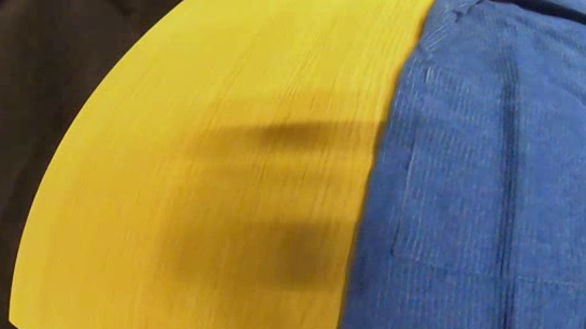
How far off is the garment at (568, 227) from whoever took this picture? Answer in a sentence. -> In camera coordinates, the garment at (568, 227) has a depth of 13.1 centimetres.
what depth is the table at (224, 184) at
Answer in a sentence. -> In camera coordinates, the table at (224, 184) has a depth of 21.8 centimetres.
What is the distance between the camera and the spot at pixel (548, 196)? Answer in a sentence. -> The spot at pixel (548, 196) appears at a camera distance of 14.3 centimetres.
Which one is more in the foreground, the spot at pixel (419, 288) or the spot at pixel (296, 295)? Answer in a sentence. -> Comparing the spot at pixel (419, 288) with the spot at pixel (296, 295), the nearer to the camera is the spot at pixel (419, 288).
Which one is deeper in the image, the spot at pixel (397, 117) or the spot at pixel (513, 252)? Answer in a sentence. -> Between the spot at pixel (513, 252) and the spot at pixel (397, 117), the one lying at greater depth is the spot at pixel (397, 117).
